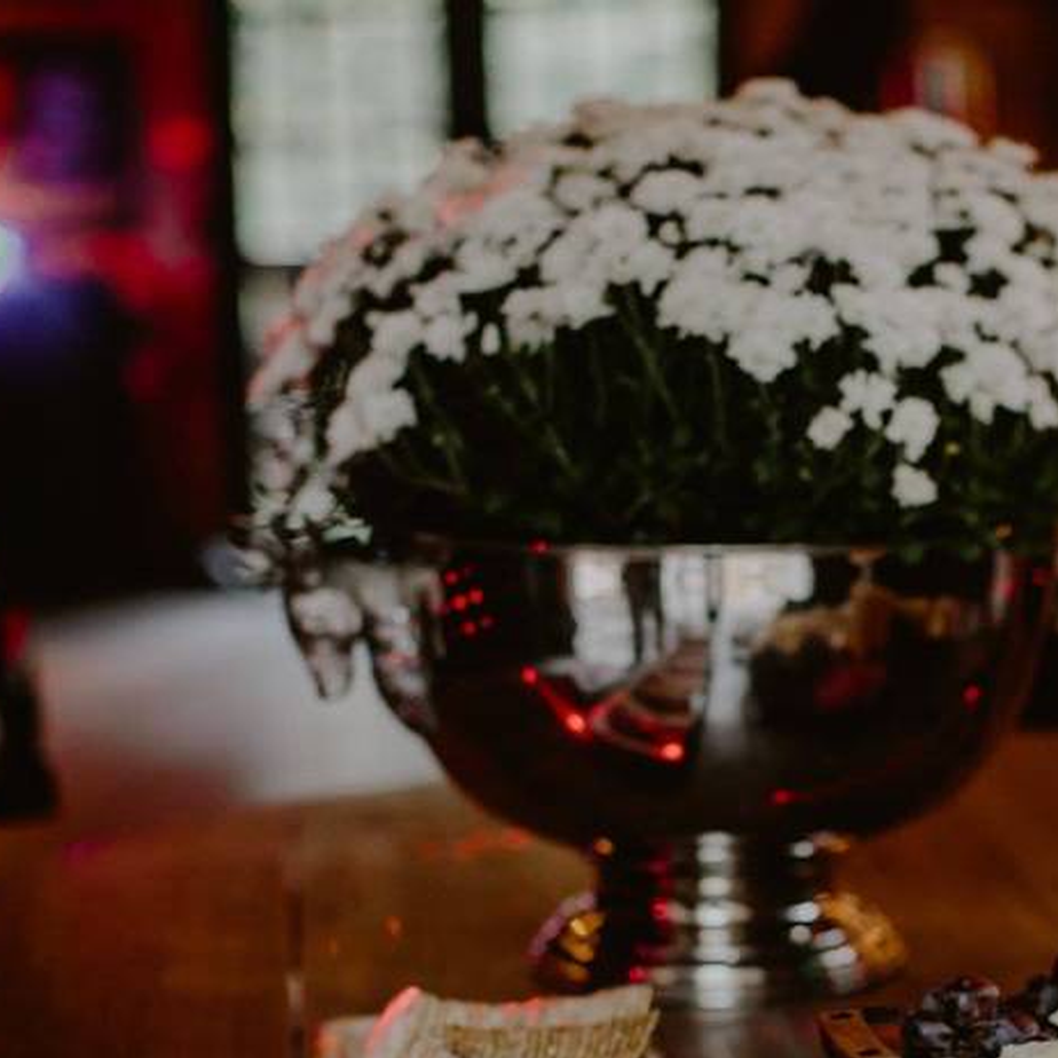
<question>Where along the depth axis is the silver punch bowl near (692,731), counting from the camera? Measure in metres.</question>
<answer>1.89 m</answer>
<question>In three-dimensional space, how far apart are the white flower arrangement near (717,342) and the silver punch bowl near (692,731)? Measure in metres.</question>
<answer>0.19 m</answer>
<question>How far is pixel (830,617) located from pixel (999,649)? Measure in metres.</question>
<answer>0.11 m</answer>
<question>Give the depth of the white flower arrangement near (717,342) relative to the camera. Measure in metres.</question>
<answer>1.84 m</answer>
